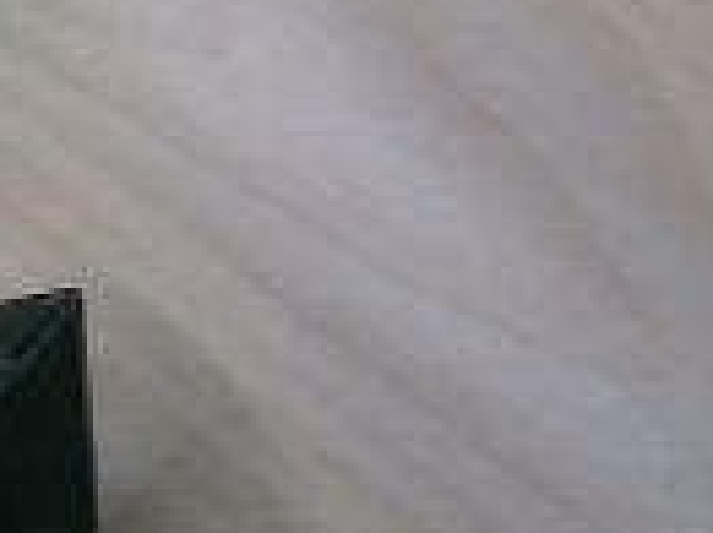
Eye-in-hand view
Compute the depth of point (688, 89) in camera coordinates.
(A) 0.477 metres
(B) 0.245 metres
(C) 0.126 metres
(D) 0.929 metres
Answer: C
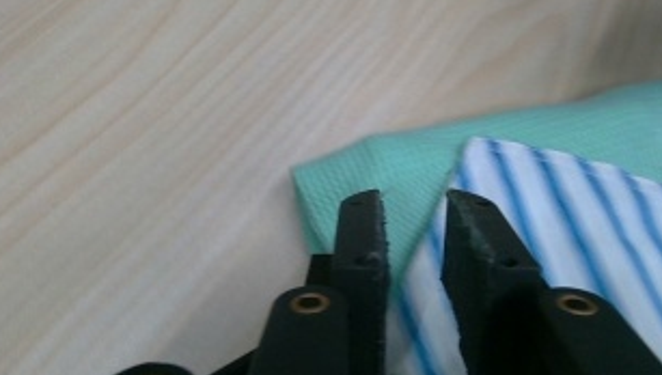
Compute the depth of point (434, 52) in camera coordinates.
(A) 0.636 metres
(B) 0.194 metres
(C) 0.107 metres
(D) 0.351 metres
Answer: B
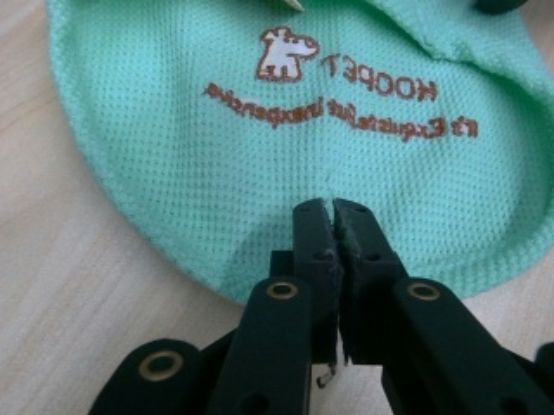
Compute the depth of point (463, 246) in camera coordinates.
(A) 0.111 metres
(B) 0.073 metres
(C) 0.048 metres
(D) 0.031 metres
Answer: A
